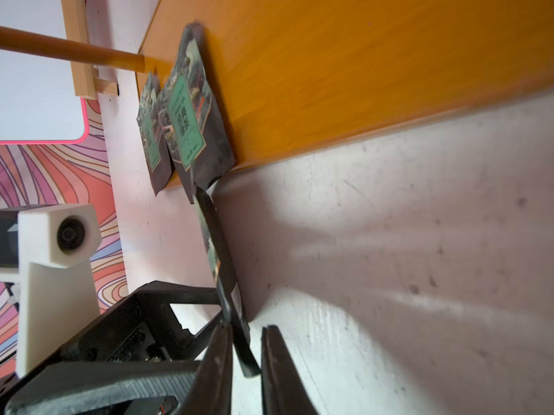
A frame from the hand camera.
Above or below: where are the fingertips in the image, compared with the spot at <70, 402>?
In the image, the fingertips are above the spot at <70, 402>.
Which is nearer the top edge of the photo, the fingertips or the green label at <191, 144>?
The green label at <191, 144> is nearer the top of the photo than the fingertips.
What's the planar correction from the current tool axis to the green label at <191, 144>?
Move 4.1 cm to the left and 5.3 cm up.
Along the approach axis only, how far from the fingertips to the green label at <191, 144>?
9.3 cm ahead.
